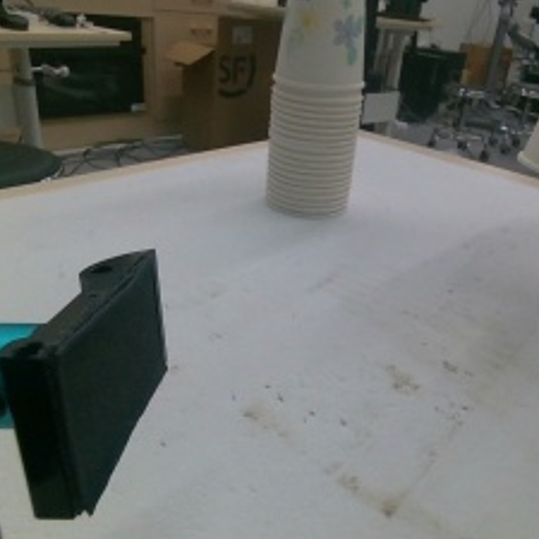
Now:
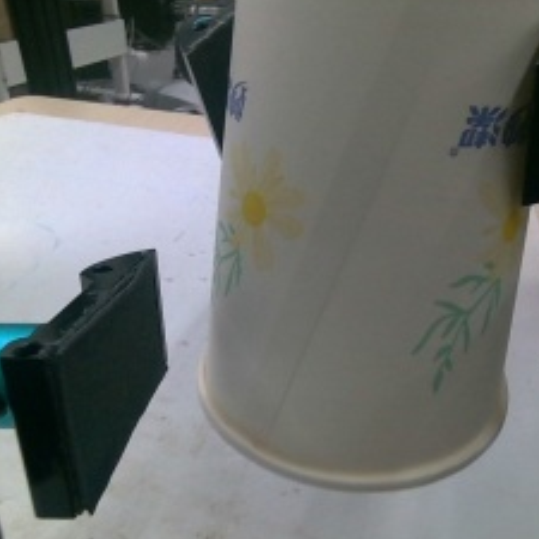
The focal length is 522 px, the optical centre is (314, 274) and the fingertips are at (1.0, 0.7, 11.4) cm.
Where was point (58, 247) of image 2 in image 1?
[391, 212]
